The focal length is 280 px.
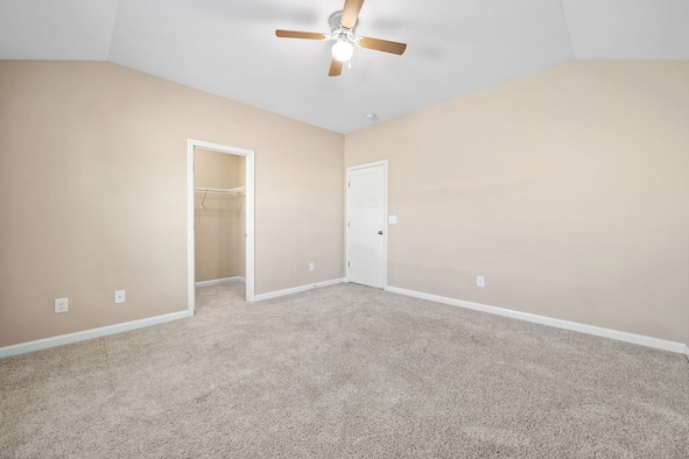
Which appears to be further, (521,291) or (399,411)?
(521,291)

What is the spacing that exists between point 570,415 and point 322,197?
3.85 metres

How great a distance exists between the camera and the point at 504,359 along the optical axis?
221cm

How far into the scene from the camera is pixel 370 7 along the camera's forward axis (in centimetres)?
207

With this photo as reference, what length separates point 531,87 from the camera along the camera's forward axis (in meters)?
3.04

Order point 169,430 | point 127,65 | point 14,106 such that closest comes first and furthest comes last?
point 169,430, point 14,106, point 127,65

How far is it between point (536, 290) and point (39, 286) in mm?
4711

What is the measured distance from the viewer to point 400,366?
2.10m

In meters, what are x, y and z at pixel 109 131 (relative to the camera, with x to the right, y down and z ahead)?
(-2.25, -0.94, 2.67)

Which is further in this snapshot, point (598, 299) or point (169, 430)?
point (598, 299)

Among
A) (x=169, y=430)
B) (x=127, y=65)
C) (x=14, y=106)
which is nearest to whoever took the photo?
(x=169, y=430)

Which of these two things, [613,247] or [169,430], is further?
[613,247]

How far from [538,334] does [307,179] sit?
3514 millimetres

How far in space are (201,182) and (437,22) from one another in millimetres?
4306

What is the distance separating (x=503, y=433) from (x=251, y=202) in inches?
136

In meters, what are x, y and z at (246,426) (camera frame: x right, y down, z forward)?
(-0.52, 1.05, 1.46)

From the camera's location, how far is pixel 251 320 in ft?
10.1

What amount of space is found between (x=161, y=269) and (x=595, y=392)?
151 inches

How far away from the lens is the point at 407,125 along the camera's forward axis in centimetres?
412

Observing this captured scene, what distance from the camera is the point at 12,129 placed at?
2256mm

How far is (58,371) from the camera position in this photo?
2.00 meters

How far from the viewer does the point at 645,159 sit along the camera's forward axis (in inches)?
97.1

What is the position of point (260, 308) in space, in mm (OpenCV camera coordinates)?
(-1064, 998, 3502)
